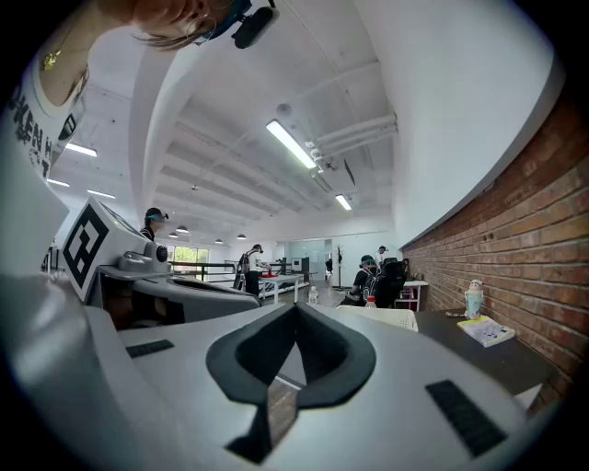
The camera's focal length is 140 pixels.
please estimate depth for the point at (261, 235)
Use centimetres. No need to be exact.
665 centimetres

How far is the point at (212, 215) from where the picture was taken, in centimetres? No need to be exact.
549 centimetres

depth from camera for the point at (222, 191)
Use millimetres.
4394 millimetres

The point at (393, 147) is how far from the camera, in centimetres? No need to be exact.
197 centimetres

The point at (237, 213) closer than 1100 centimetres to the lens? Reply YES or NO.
YES

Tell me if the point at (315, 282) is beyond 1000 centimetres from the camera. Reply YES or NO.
NO

